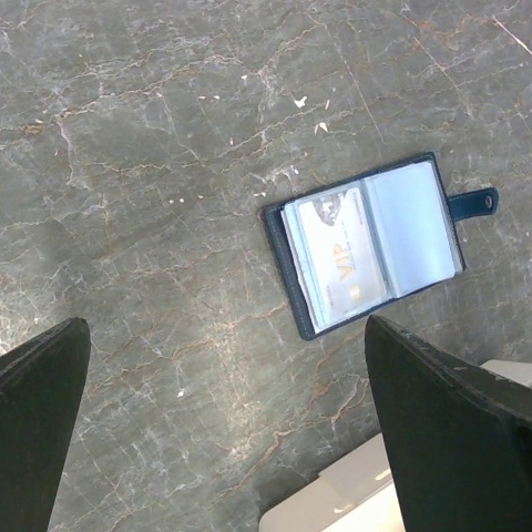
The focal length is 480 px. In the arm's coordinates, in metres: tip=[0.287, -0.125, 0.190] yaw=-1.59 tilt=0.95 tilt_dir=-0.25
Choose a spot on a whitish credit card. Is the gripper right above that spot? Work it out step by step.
Whitish credit card: pixel (339, 243)
Going straight down, the gripper lands at: (146, 303)
Offset right in the image ≈ 0.140 m
Offset up in the image ≈ 0.042 m
Image right, in the arm's axes = (cos(yaw), sin(yaw)) = (cos(-1.59), sin(-1.59)) = (-0.019, -1.000)
Image up, in the arm's axes = (-sin(yaw), cos(yaw)) = (1.000, -0.019)
Move = offset right × image right + offset up × image up = 0.140 × (-0.019, -1.000) + 0.042 × (1.000, -0.019) = (0.039, -0.141) m
Goal = tip + move = (0.287, -0.125) + (0.039, -0.141) = (0.326, -0.266) m
Length of the move = √(0.039² + (-0.141)²) = 0.146 m
Lined up (within 0.02 m)? 0.146 ≥ 0.02, so no
